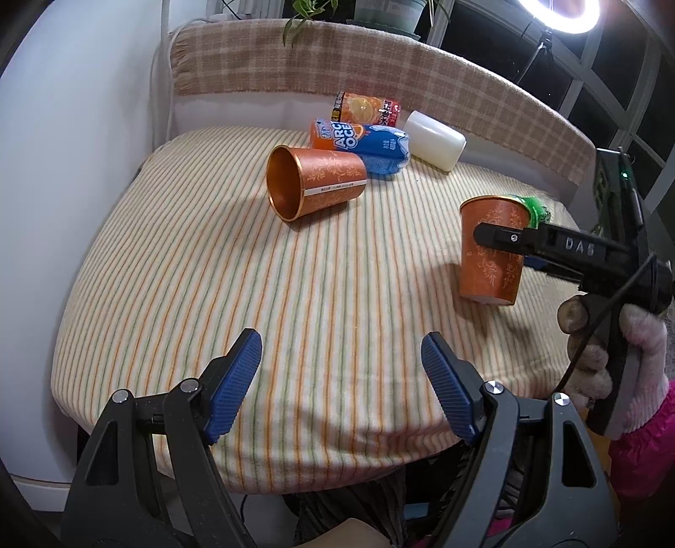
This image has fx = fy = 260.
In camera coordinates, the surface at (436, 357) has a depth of 9.6 cm.
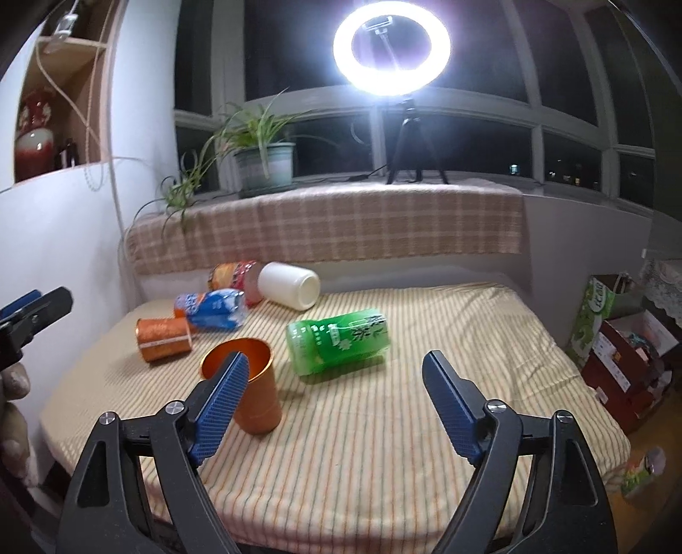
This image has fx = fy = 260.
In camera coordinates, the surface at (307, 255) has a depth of 49.4 cm.
